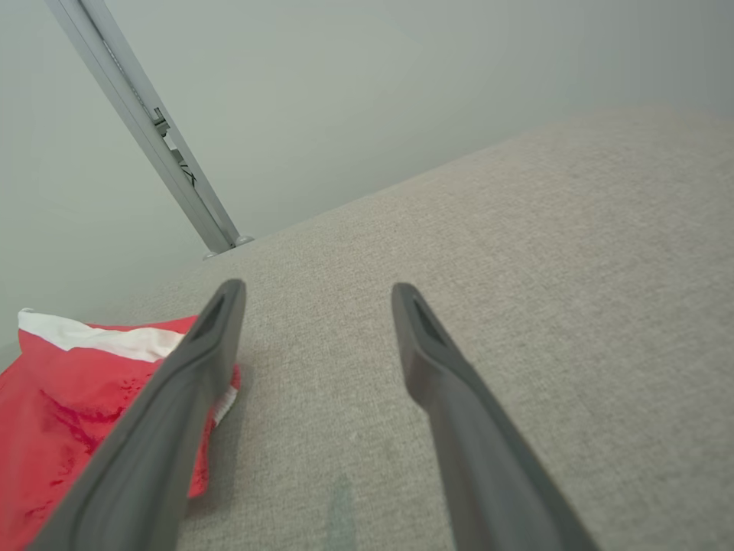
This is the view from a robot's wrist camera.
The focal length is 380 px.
Seen from the camera, the spot at 428,390 lies at a depth of 82 millimetres.
Measured from the camera, the farther of the spot at 604,113 and the spot at 718,319 is the spot at 604,113.
Measured from the camera, the farther of the spot at 536,442 and the spot at 304,337 is the spot at 304,337.
